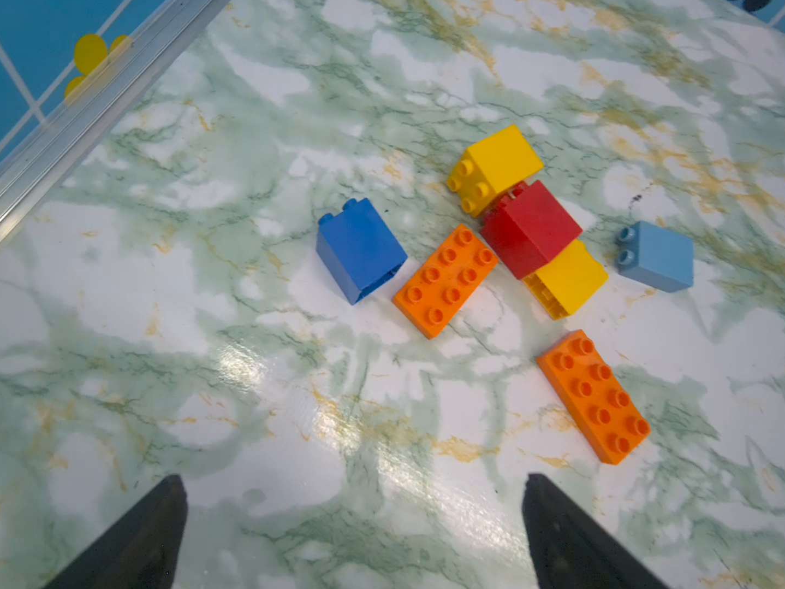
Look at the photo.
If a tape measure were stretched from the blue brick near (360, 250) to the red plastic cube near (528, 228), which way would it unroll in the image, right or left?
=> right
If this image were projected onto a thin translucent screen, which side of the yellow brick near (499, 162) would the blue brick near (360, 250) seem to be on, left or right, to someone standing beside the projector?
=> left
